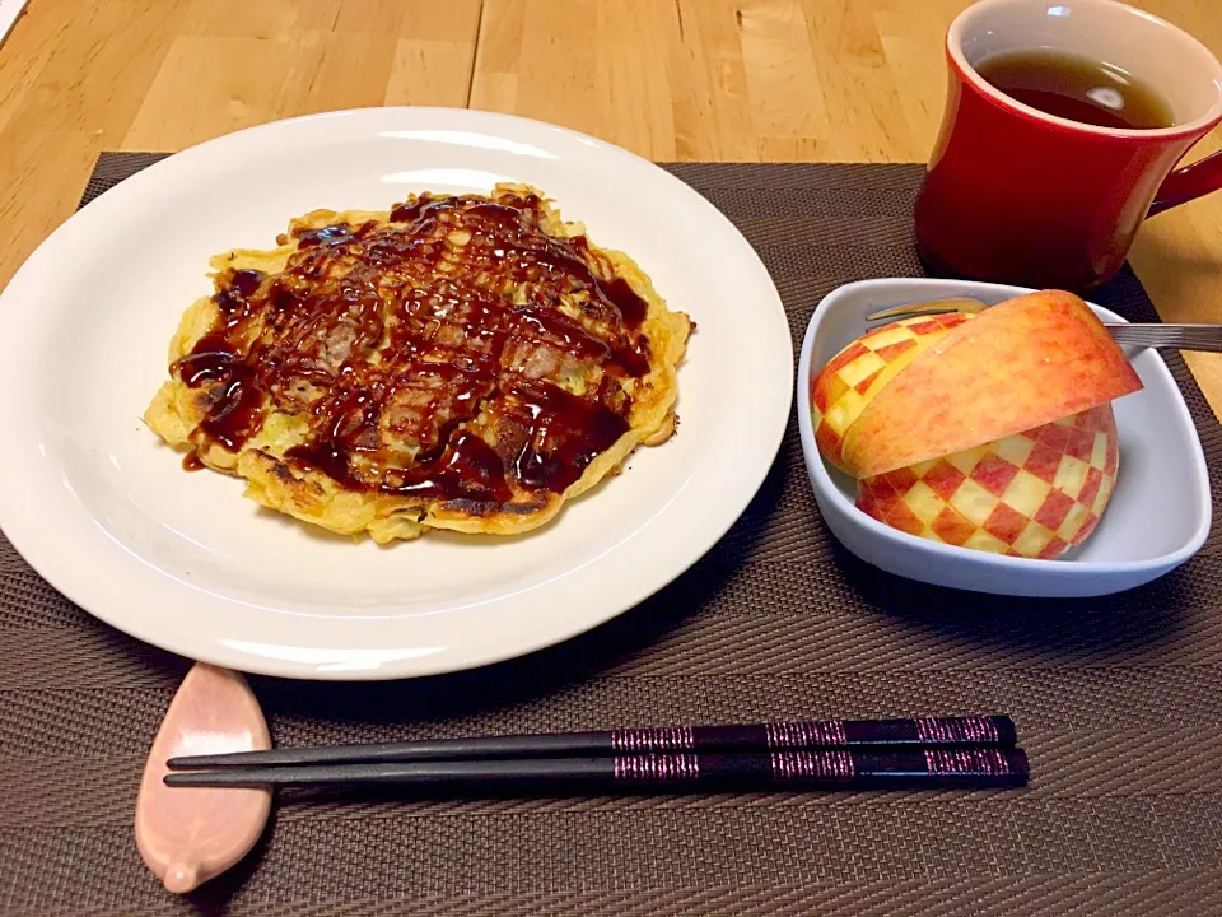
[INFO] the chopstick pair z-depth (inches): 11
[INFO] the white square bowl observed depth (inches): 13
[INFO] more distant: the black chopstick at pixel x=662, y=772 or the savory pancake: savory pancake
[INFO] distance between the apple slice at pixel x=989, y=382 and the black chopstick at pixel x=662, y=772 (inches): 5
[INFO] nearest to cam (the surface at x=260, y=403|the surface at x=430, y=720): surface at x=430, y=720
[INFO] straight-line distance the savory pancake at pixel x=424, y=368 to the white square bowl at pixel x=1125, y=526 (inches): 8
